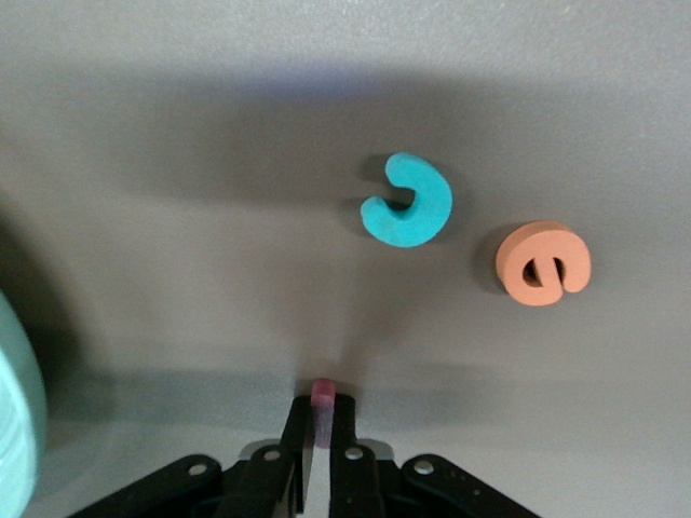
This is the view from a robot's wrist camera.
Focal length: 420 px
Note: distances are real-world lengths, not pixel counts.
* **pixel 32,261 → pixel 333,207 length:** 9.4 cm.
* **pixel 375,410 camera distance:** 15.7 cm.
* **pixel 416,68 depth (from camera):** 10.5 cm.
* **pixel 375,410 → pixel 232,475 length:** 5.9 cm.
* **straight-line distance pixel 338,146 to pixel 416,68:** 2.8 cm.
